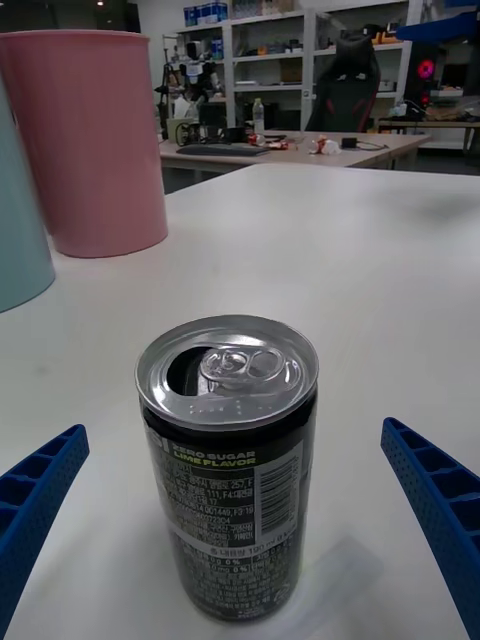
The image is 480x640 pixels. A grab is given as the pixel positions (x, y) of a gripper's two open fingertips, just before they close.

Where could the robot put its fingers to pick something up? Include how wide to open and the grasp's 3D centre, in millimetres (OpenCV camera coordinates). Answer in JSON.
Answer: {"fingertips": [[114, 443], [343, 425]], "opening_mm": 75, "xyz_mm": [-2, 36, 127]}

